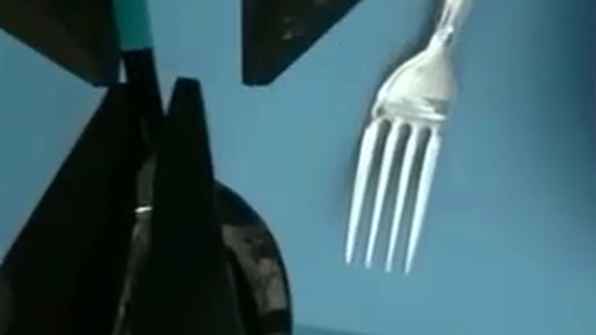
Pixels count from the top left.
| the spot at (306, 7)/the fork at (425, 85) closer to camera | The spot at (306, 7). |
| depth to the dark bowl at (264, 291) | 113 mm. |
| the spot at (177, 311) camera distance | 93 mm. |
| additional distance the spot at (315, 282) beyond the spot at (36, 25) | 159 mm. |
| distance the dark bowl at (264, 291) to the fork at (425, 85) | 117 mm. |
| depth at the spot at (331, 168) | 223 mm. |
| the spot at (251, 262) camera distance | 114 mm. |
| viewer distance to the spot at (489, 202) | 235 mm. |
